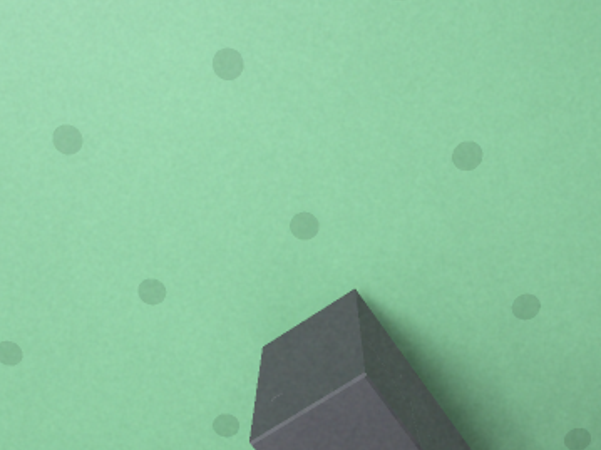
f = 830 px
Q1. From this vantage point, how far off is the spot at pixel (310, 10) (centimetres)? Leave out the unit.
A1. 24.8

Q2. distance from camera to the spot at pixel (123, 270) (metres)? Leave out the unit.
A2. 0.272

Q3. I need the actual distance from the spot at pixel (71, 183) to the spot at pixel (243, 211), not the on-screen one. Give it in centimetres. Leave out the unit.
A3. 5.5

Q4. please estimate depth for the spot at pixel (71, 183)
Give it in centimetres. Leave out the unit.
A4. 26.4

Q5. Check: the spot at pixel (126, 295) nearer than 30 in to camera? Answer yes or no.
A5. Yes.

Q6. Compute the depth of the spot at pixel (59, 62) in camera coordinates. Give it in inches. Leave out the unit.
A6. 10.0

